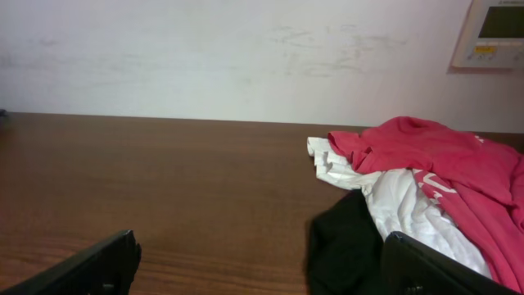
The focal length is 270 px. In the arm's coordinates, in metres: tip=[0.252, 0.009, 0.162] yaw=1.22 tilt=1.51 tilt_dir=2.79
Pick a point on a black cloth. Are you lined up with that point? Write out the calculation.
Black cloth: at (348, 245)
Spot straight below the gripper: below the picture
Error right in the picture ≈ 0.093 m
Error up in the picture ≈ 0.132 m
Picture right, in the arm's axes = (cos(yaw), sin(yaw)) = (cos(1.22), sin(1.22)) = (0.344, 0.939)
Picture up, in the arm's axes = (-sin(yaw), cos(yaw)) = (-0.939, 0.344)
Move = error right × picture right + error up × picture up = 0.093 × (0.344, 0.939) + 0.132 × (-0.939, 0.344) = (-0.092, 0.133) m
New position = tip + move = (0.252, 0.009) + (-0.092, 0.133) = (0.160, 0.142) m
Distance to move = √((-0.092)² + 0.133²) = 0.162 m
Lined up (within 0.02 m)? 0.162 ≥ 0.02, so no
